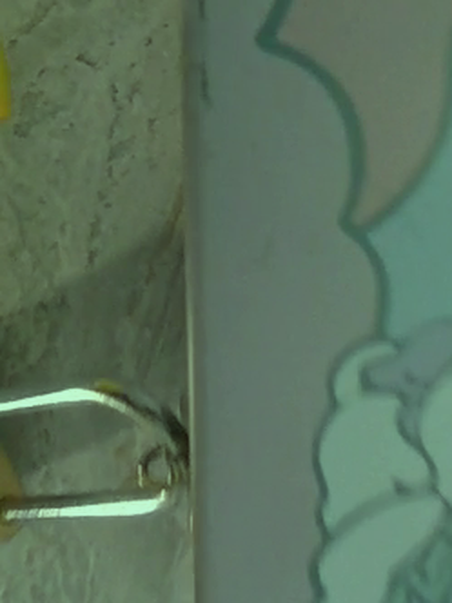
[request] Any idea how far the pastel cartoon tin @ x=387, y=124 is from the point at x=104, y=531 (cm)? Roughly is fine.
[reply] 12 centimetres.
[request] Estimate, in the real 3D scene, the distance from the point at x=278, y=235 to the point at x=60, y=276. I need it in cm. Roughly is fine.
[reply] 9 centimetres.
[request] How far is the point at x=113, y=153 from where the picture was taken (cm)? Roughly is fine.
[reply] 12 centimetres.
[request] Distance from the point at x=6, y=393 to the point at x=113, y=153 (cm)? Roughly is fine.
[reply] 4 centimetres.
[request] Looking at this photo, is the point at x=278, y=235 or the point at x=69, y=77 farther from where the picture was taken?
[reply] The point at x=69, y=77.
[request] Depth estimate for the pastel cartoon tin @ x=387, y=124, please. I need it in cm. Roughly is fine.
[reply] 5 centimetres.
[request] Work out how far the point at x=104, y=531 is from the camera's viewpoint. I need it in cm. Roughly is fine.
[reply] 15 centimetres.
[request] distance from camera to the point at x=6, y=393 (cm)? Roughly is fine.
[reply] 11 centimetres.
